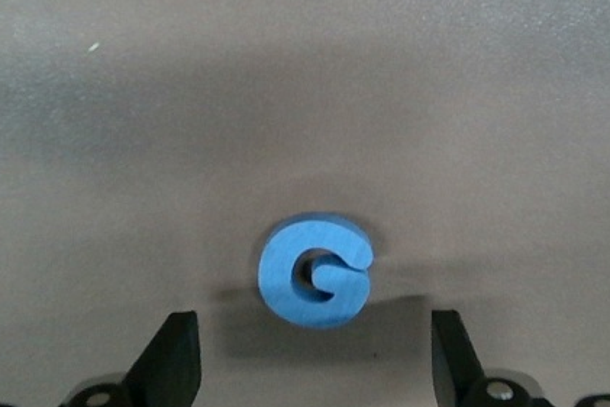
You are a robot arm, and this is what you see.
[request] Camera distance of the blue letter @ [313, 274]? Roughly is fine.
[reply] about 6 in
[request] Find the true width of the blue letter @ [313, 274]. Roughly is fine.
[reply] about 1 in
